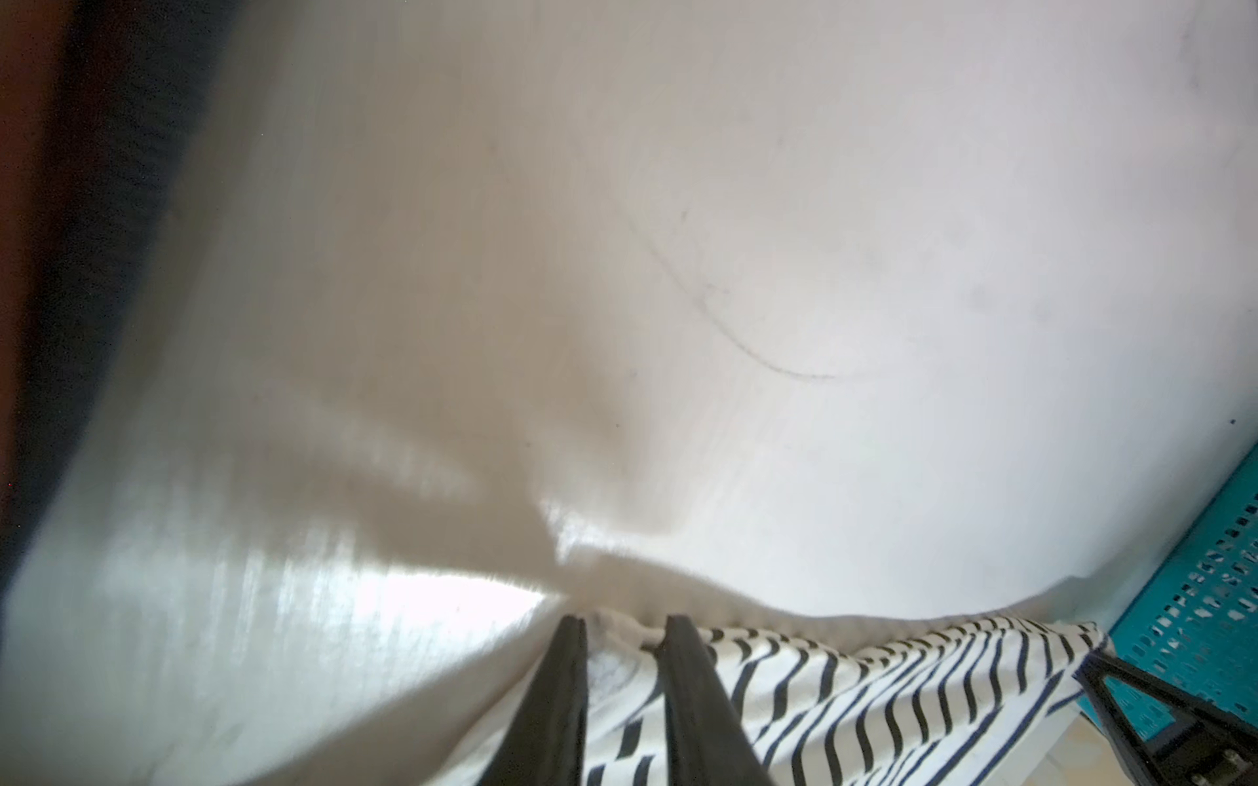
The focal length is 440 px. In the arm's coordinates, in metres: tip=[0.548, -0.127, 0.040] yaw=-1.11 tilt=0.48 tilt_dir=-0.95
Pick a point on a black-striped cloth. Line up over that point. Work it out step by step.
Black-striped cloth: pixel (914, 711)
Going straight down, the gripper lands at: (600, 589)
Offset right in the picture: about 0.165 m
Offset up in the picture: about -0.144 m
Picture right, in the arm's axes = (cos(yaw), sin(yaw)) = (cos(-1.11), sin(-1.11)) = (0.445, -0.896)
Picture up, in the arm's axes = (-sin(yaw), cos(yaw)) = (0.896, 0.445)
Move = offset right * picture right + offset up * picture up = 0.165 * (0.445, -0.896) + (-0.144) * (0.896, 0.445) = (-0.056, -0.212) m
New position = tip + move = (0.548, -0.127) + (-0.056, -0.212) = (0.492, -0.339) m
Distance to move = sqrt((-0.056)^2 + (-0.212)^2) = 0.219 m
Already lined up (within 0.02 m)? 0.219 >= 0.02, so no
